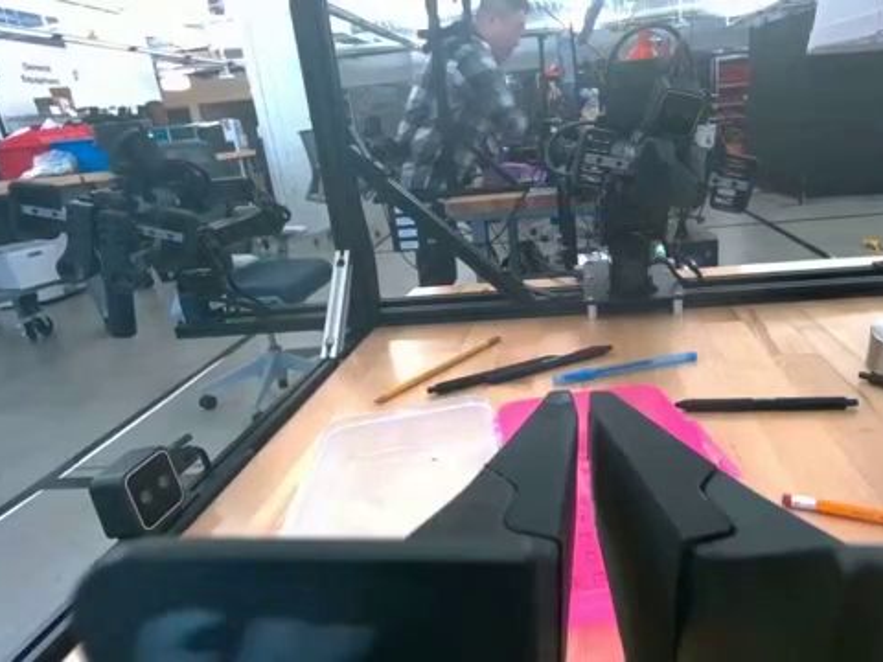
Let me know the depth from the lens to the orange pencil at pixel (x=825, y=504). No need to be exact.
0.37 metres
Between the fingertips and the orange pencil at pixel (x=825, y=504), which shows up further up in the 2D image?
the fingertips
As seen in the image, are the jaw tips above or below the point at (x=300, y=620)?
above
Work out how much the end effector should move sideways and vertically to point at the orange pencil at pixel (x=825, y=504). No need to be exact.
right: 0.18 metres and down: 0.18 metres
